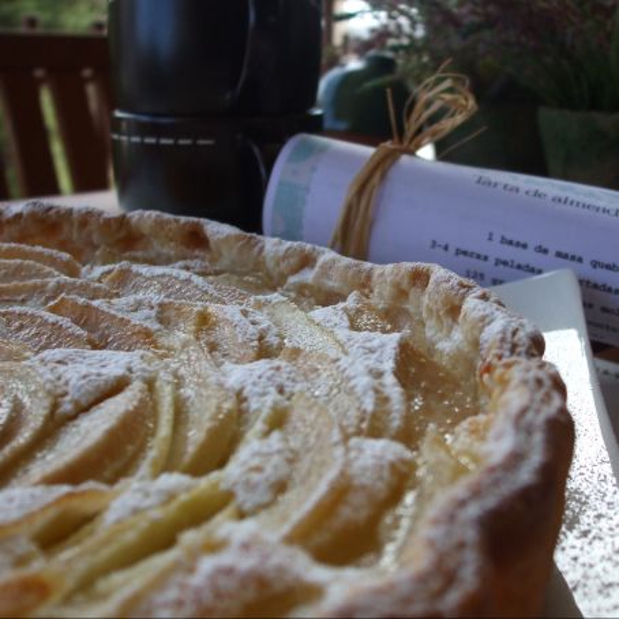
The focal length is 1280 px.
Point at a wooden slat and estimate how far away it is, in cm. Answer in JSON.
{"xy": [79, 131], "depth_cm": 169.2}
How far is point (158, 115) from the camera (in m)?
1.018
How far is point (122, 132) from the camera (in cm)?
104.4
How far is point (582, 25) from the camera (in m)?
0.999
